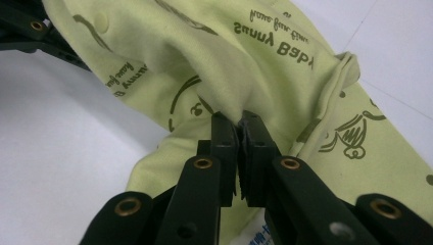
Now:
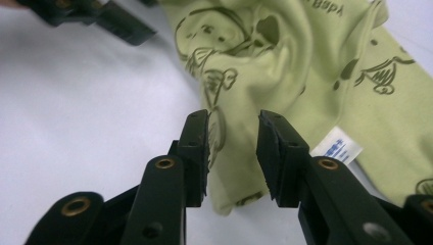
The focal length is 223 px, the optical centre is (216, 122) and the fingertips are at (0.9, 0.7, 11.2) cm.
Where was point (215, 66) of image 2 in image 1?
[135, 188]
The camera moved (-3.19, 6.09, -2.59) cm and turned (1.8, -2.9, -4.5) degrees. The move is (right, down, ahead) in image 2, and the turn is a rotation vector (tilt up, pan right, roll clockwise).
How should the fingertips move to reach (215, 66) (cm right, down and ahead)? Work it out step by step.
In image 1: (135, 188)
Lens distortion: small
With the camera's turn undone = (135, 188) rotated by (-1.8, 2.9, 4.5) degrees = (142, 188)
Shift in y = 188 - 66 = 122 px
Pixels from centre = 188 - 122 = 66 px
Depth = (focal length · move down - pixels from centre · move ahead) / shift = (223 · 6.09 - 66 · (-2.59)) / 122 = (1358.07 - (-170.94)) / 122 = 1529.01 / 122 = 12.5 cm
Right of the camera = (x - centre x) · depth / focal length = (215 - 216) · 12.5 / 223 = -0.1 cm
Down from the camera = (y - centre y) · depth / focal length = (66 - 122) · 12.5 / 223 = -3.1 cm
Offset = (right, down, depth) - fingertips = (-0.1, -3.1, 12.5) - (0.9, 0.7, 11.2) = (-1.0, -3.8, 1.3) cm
Between the fingers? no
